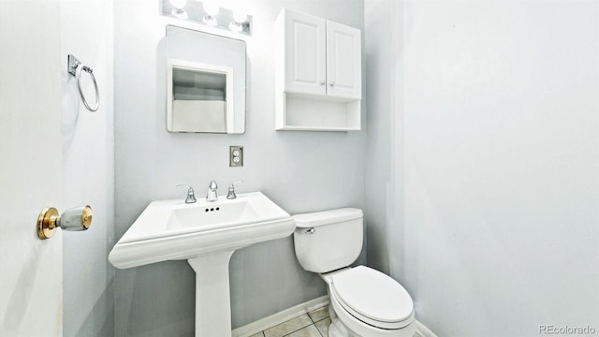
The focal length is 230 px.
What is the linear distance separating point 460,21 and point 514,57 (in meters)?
0.35

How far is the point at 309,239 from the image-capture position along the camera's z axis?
54.8 inches

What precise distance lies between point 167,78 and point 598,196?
1.85 m

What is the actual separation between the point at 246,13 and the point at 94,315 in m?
1.64

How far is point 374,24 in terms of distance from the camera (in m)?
1.69

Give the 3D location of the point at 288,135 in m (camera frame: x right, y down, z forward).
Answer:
(-0.07, -0.22, 1.49)

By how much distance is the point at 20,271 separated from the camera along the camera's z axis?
13.6 inches

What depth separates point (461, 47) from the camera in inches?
45.7

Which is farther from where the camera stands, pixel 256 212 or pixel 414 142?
pixel 414 142

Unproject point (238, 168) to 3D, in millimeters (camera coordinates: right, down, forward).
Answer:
(-365, 3, 1346)

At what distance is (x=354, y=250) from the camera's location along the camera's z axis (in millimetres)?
1512

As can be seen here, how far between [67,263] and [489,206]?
167cm

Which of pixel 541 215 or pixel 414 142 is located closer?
pixel 541 215

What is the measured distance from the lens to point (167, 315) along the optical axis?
1.21 meters

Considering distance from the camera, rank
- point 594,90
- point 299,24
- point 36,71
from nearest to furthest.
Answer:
1. point 36,71
2. point 594,90
3. point 299,24

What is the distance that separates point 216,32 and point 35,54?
105cm

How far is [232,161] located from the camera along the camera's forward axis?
4.35 ft

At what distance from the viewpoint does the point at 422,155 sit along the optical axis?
1.36m

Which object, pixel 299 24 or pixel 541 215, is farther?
pixel 299 24

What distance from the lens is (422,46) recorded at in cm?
135

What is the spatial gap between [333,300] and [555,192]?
3.47 feet

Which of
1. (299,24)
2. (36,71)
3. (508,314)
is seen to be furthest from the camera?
(299,24)

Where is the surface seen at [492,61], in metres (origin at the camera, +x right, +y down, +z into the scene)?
(0.89, -0.49, 1.04)
